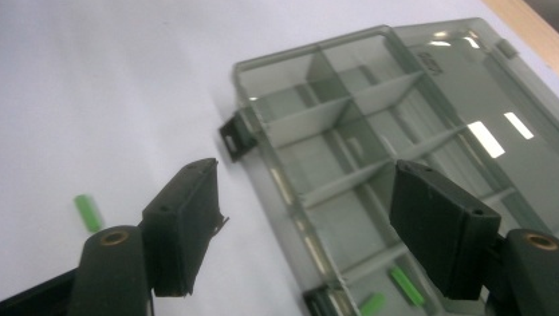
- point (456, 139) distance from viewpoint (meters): 0.206
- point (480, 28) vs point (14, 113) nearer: point (14, 113)
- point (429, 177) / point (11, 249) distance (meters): 0.220
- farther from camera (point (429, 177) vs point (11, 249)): point (11, 249)
